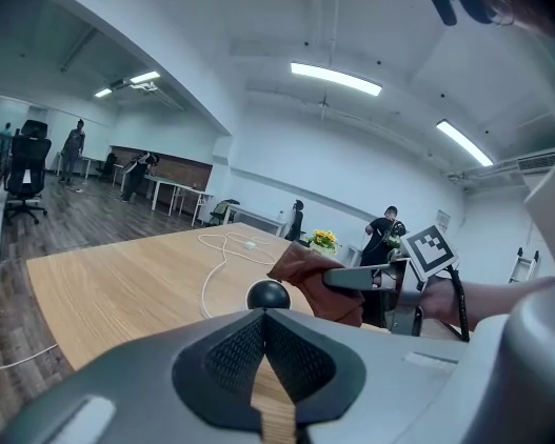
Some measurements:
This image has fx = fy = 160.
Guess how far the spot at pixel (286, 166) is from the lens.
Approximately 3.2 m.

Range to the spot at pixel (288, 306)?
Approximately 0.2 m.

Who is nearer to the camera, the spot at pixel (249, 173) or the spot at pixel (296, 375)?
The spot at pixel (296, 375).

